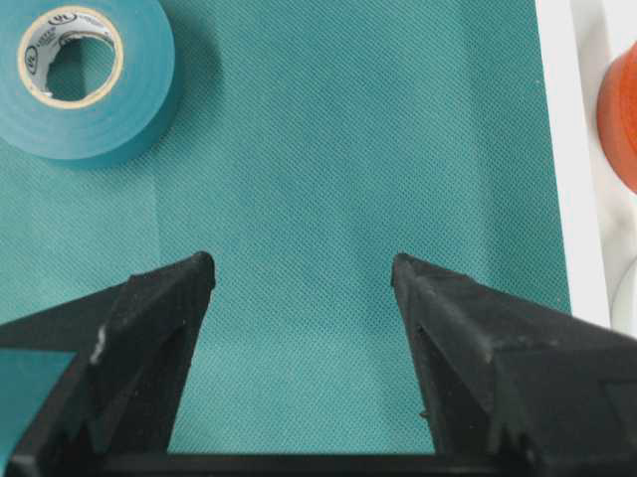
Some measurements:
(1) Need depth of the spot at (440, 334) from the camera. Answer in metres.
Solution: Roughly 0.117 m from the viewpoint.
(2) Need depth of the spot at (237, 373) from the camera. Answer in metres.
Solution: Roughly 0.232 m from the viewpoint.
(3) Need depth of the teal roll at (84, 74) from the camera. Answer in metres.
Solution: Roughly 0.240 m from the viewpoint.
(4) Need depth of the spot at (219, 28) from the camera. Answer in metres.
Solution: Roughly 0.244 m from the viewpoint.
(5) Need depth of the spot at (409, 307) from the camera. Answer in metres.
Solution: Roughly 0.140 m from the viewpoint.
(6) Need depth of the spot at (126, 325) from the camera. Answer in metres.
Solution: Roughly 0.100 m from the viewpoint.
